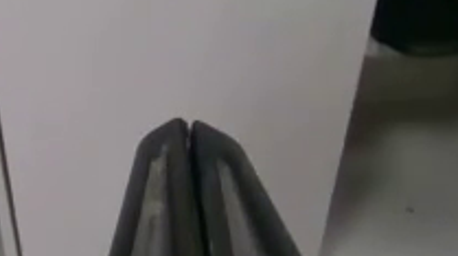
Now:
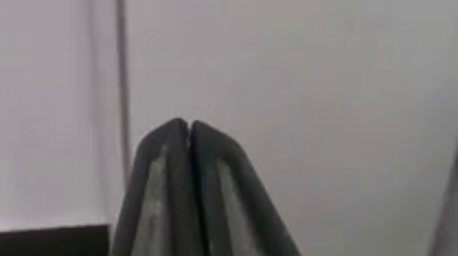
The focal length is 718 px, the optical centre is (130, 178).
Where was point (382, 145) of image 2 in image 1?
[268, 105]
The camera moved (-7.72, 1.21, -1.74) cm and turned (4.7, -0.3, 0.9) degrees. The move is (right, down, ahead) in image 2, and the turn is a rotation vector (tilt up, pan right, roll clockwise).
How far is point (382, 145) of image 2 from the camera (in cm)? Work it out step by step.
Same point in image 1: (268, 105)
Lens distortion: small
With the camera's turn undone = (268, 105) rotated by (-4.7, 0.3, -0.9) degrees = (270, 162)
Parallax in x = 270 - 382 = -112 px
Pixels from centre = 270 - 130 = 140 px
Depth = (focal length · move right - pixels from centre · move ahead) / parallax = (718 · (-7.72) - 140 · (-1.74)) / (-112) = (-5542.96 - (-243.6)) / (-112) = -5299.36 / (-112) = 47.3 cm
